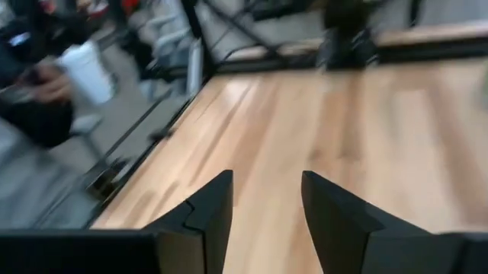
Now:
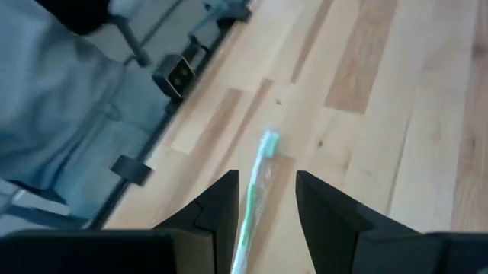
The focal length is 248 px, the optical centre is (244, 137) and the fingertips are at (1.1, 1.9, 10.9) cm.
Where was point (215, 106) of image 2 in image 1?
[135, 202]
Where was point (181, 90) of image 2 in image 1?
[107, 194]
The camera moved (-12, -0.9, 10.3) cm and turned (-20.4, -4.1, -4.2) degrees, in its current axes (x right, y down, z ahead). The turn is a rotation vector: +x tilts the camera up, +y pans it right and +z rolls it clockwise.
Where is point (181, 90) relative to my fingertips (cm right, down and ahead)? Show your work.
Match in image 1: (107, 194)
Lens distortion: small
Corrected for the turn = (107, 194) rotated by (20.4, 4.1, 4.2) degrees = (130, 95)
Shift in x = 130 − 181 = -51 px
Pixels from centre = 130 − 244 = -114 px
Depth = (focal length × move right − pixels from centre × move ahead) / shift = (248 × (-12) − (-114) × 10.3) / (-51) = (-2976 − (-1174.2)) / (-51) = -1801.8 / (-51) = 35.3 cm
Right of the camera = (x − centre x) × depth / focal length = (181 − 244) × 35.3 / 248 = -9.0 cm
Down from the camera = (y − centre y) × depth / focal length = (90 − 137) × 35.3 / 248 = -6.7 cm
Offset = (right, down, depth) − fingertips = (-9.0, -6.7, 35.3) − (1.1, 1.9, 10.9) = (-10.1, -8.6, 24.4) cm
Would the fingertips close on that exact spot? no
